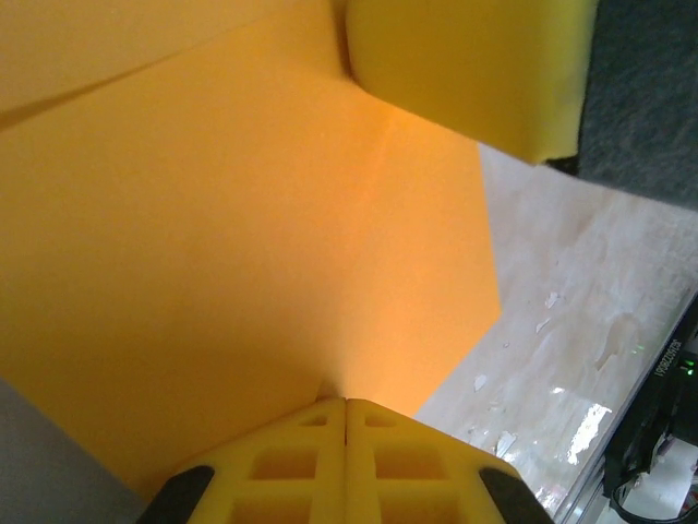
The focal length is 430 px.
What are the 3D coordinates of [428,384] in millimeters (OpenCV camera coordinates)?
(23, 32, 116)

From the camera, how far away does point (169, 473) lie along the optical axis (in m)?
0.069

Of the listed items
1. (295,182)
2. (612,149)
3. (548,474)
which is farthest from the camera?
(548,474)

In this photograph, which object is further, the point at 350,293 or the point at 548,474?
the point at 548,474

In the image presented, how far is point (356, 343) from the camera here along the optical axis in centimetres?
9.3

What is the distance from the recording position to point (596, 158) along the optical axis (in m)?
0.053

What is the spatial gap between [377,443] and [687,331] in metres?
0.370

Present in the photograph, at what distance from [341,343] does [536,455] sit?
0.146 m

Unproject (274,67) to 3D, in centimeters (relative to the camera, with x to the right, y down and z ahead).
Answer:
(-1.0, -3.1, 6.6)

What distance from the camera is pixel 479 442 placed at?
145 mm

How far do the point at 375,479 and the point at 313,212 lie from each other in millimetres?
44

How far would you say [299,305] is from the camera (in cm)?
7.9

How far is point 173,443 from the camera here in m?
0.068

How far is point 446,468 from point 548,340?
0.118 metres

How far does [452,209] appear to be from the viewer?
104mm

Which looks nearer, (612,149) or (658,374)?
(612,149)

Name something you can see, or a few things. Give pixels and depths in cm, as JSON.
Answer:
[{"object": "paper", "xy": [219, 241], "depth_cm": 6.6}]

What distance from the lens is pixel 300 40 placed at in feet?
0.221
